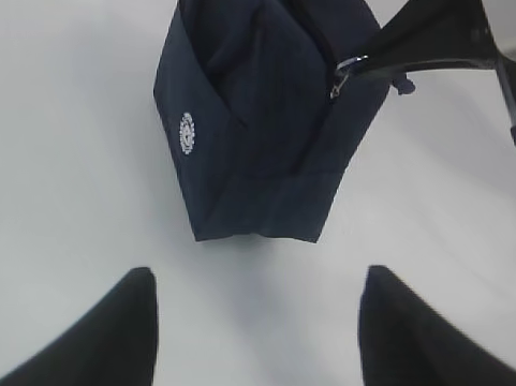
**In this image, how far are the gripper's fingertips from the small round white logo @ (188, 132), in millimeters? Leave out the unit.**
313

